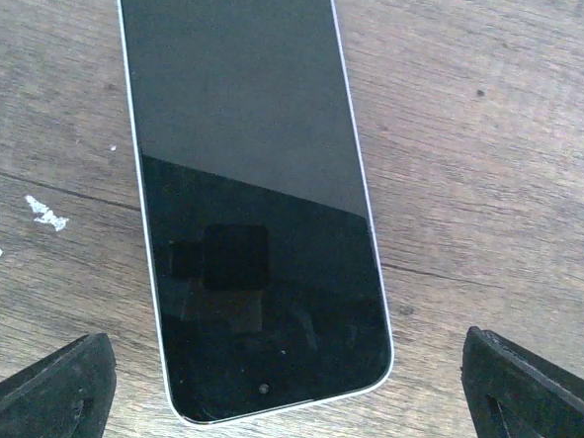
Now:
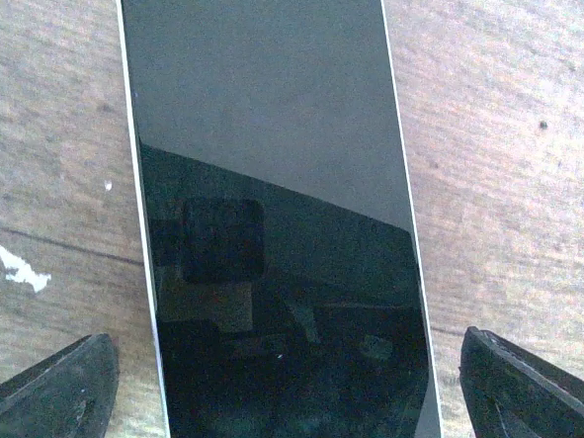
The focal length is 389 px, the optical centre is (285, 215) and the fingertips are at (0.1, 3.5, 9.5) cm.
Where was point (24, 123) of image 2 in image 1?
[48, 100]
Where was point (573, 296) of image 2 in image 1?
[514, 238]
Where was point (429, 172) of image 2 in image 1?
[379, 133]
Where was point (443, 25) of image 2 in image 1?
[388, 12]
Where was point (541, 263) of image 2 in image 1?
[483, 210]
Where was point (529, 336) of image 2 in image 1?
[475, 273]
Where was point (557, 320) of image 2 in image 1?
[500, 259]
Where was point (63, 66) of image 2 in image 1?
[78, 56]
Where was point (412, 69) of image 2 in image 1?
[362, 49]
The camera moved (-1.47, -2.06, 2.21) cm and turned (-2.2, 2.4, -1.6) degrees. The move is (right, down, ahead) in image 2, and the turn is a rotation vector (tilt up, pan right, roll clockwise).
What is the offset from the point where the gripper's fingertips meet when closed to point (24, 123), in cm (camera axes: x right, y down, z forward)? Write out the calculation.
Same point in image 1: (48, 100)
Lens distortion: small
Corrected for the turn = (48, 100) rotated by (2.2, -2.4, 1.6) degrees = (26, 73)
Shift in y = 73 − 123 = -50 px
Pixels from centre = 73 − 215 = -142 px
Depth = (focal length × move down − pixels from centre × move ahead) ÷ shift = (389 × (-2.06) − (-142) × 2.21) ÷ (-50) = (-801.34 − (-313.82)) ÷ (-50) = -487.52 ÷ (-50) = 9.8 cm
Right of the camera ≈ -6.7 cm
Down from the camera ≈ -2.3 cm
From the fingertips = (right, down, depth) − fingertips = (-6.7, -2.3, 9.8) − (0.1, 3.5, 9.5) = (-6.8, -5.8, 0.3) cm
Between the fingers? no
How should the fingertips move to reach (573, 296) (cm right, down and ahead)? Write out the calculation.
Same point in image 1: (514, 238)
Lens distortion: small
Corrected for the turn = (514, 238) rotated by (2.2, -2.4, 1.6) degrees = (492, 229)
Shift in x = 492 − 573 = -81 px
Pixels from centre = 492 − 285 = 207 px
Depth = (focal length × move right − pixels from centre × move ahead) ÷ shift = (389 × (-1.47) − 207 × 2.21) ÷ (-81) = (-571.83 − 457.47) ÷ (-81) = -1029.3 ÷ (-81) = 12.7 cm
Right of the camera ≈ 9.6 cm
Down from the camera ≈ 2.7 cm
From the fingertips = (right, down, depth) − fingertips = (9.6, 2.7, 12.7) − (0.1, 3.5, 9.5) = (9.5, -0.8, 3.2) cm
Between the fingers? no
